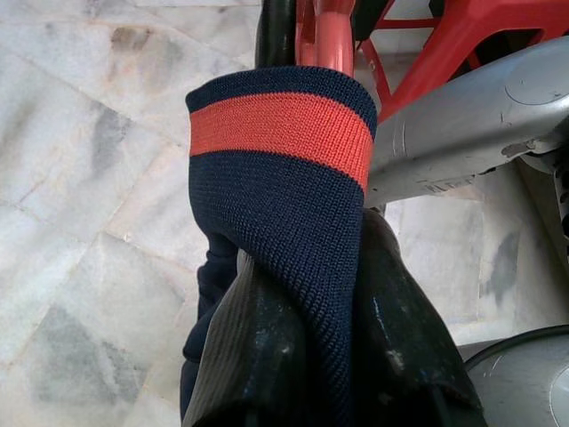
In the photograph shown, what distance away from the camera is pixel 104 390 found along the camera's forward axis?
690mm

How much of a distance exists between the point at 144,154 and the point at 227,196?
85.7 centimetres

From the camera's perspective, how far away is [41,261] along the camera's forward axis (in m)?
0.745

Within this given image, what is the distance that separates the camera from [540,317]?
921 millimetres

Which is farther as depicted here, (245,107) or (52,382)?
(52,382)

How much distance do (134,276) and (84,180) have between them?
0.254 meters

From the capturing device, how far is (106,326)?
0.725m

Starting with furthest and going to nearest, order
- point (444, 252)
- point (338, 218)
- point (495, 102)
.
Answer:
point (444, 252) → point (495, 102) → point (338, 218)

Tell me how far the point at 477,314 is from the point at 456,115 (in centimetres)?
76.8

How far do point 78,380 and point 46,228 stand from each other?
32.2 cm

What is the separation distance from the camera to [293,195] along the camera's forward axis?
0.212 feet

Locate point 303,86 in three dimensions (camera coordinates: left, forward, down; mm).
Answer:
(-3, 72, -25)

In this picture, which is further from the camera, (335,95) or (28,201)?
(28,201)

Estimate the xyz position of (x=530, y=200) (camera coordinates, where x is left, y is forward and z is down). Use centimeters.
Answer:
(-68.8, 101.1, -3.3)

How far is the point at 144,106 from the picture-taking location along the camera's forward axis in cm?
89.7

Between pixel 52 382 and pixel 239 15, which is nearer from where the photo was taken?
pixel 52 382

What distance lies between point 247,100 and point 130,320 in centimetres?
76.9

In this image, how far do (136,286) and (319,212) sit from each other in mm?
782

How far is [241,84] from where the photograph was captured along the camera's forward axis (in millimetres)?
79

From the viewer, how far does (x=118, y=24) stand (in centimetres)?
96.4

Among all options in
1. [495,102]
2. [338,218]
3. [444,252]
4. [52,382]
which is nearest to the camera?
[338,218]

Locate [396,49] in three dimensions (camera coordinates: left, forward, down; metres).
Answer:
(-0.341, 1.124, -0.511)

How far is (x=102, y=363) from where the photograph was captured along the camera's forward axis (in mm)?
704
